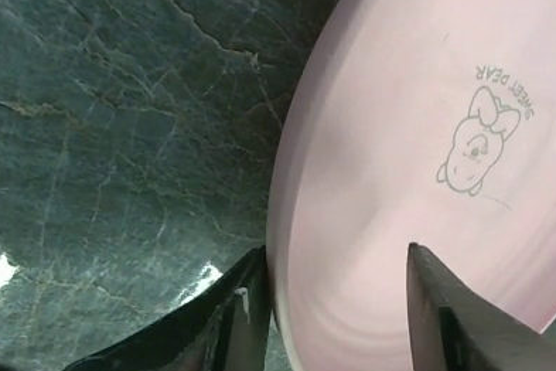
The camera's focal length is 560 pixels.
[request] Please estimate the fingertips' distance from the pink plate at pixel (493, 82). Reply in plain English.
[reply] approx 8.2 cm
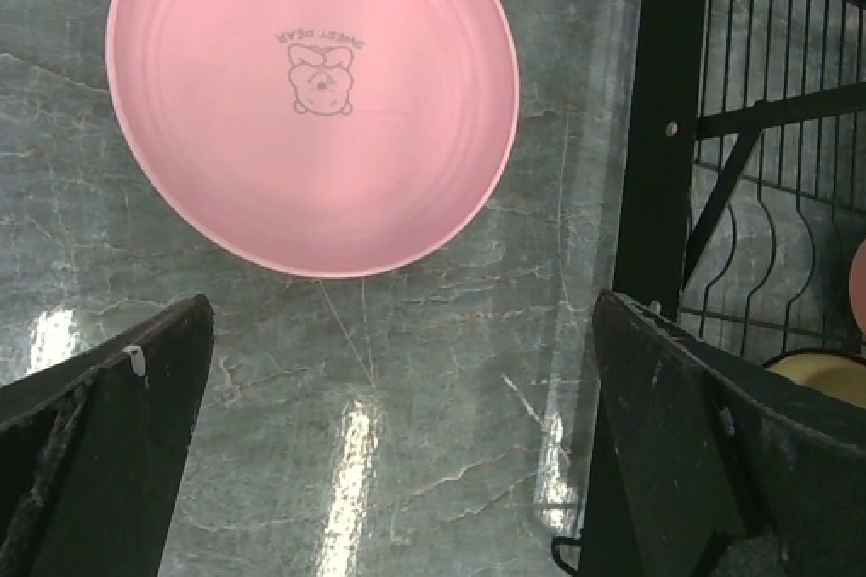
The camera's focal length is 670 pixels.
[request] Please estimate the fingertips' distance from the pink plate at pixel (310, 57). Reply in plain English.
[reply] approx 21.7 cm
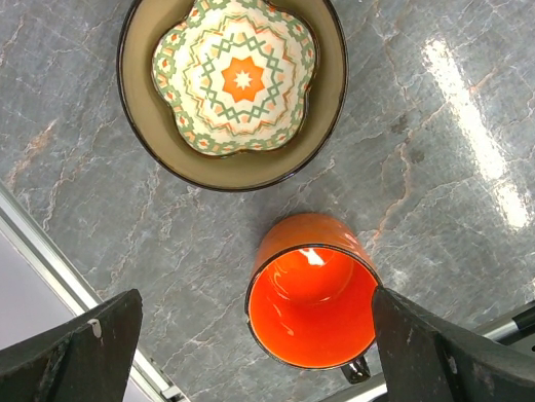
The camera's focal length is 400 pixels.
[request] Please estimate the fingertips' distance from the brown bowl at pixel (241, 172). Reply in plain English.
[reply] approx 12.1 cm
